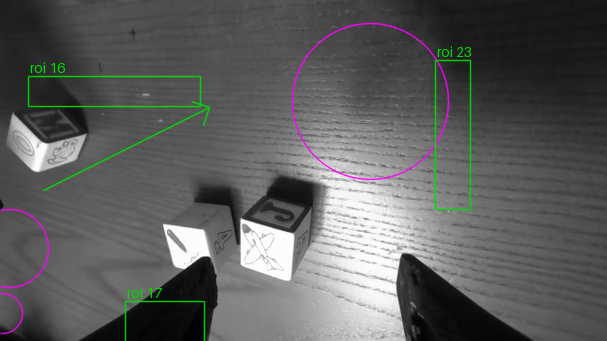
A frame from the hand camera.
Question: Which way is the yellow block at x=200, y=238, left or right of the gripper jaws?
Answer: left

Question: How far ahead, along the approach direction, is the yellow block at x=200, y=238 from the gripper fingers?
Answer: approx. 67 mm

